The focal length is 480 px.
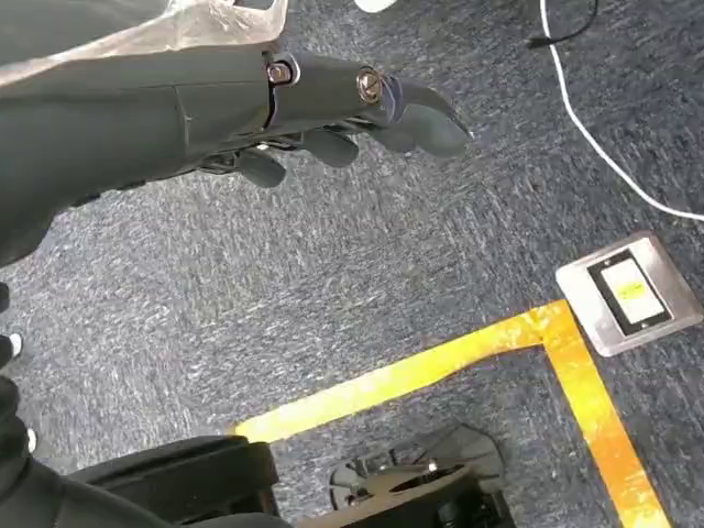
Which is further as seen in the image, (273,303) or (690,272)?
(273,303)

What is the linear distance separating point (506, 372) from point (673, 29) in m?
0.456

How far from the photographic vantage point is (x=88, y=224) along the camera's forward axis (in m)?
0.939

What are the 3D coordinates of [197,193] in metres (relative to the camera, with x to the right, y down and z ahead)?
(-0.276, -0.127, 0.839)

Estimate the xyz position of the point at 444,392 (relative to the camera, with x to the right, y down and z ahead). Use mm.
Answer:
(115, 160, 604)

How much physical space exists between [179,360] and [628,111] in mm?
729

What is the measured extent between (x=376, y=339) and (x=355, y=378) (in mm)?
61

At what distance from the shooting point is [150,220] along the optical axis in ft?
2.861

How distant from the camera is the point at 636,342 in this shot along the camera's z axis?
536mm

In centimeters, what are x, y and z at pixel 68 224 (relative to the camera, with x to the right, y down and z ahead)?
(-59.5, -8.2, 96.6)

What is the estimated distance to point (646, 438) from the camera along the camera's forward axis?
1.693 feet

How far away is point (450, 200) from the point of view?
0.654m

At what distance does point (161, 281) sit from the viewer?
0.828m

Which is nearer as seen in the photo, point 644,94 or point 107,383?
point 644,94

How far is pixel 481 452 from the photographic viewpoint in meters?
0.562

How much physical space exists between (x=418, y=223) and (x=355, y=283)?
12.0 cm

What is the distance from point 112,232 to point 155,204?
115 mm

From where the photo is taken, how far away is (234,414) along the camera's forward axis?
0.712 m

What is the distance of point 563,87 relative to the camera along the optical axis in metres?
0.624

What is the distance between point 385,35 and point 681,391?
61.6cm

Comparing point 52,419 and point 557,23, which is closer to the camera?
point 557,23
